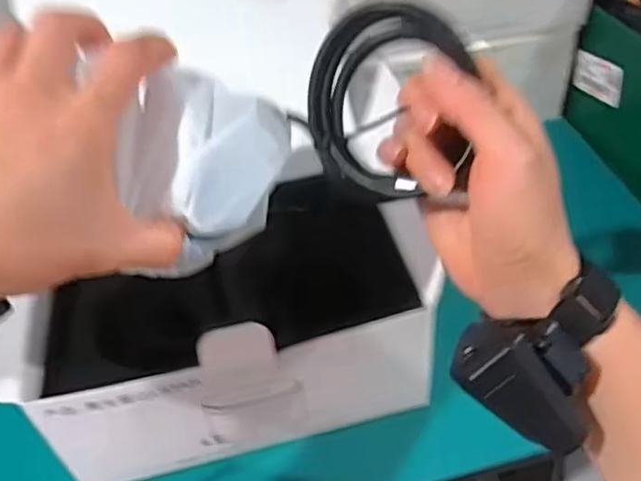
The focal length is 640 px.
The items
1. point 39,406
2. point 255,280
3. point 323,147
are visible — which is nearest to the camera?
point 323,147

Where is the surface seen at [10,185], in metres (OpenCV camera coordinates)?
(-0.115, -0.021, 0.244)

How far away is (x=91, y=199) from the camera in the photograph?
0.880 ft

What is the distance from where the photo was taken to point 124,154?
0.305 meters

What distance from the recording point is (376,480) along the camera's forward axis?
0.478 meters

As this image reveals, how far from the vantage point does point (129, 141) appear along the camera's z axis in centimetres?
30.7

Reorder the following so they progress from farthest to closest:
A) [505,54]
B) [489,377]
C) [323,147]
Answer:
[505,54] > [323,147] > [489,377]

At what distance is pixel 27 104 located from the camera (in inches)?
10.26

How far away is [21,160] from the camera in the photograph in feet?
0.811

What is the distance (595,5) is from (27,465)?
2.244 ft

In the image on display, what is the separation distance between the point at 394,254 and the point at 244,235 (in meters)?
0.146

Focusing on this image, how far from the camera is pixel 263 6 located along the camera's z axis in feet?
1.927

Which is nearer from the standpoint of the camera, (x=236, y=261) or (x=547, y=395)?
(x=547, y=395)

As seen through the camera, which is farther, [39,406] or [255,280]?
[255,280]

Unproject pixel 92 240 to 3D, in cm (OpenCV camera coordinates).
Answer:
(-9.5, 0.0, 27.1)

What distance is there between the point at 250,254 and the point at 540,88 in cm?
41.5

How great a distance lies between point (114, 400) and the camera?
411mm

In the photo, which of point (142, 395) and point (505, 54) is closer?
point (142, 395)

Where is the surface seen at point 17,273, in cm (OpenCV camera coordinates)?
(-11.7, 1.3, 25.5)

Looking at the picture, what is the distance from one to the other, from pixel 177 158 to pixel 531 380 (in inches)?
7.44

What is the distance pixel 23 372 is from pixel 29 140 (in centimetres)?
22.1

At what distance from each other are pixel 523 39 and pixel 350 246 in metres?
0.347

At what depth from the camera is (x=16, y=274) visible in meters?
0.254
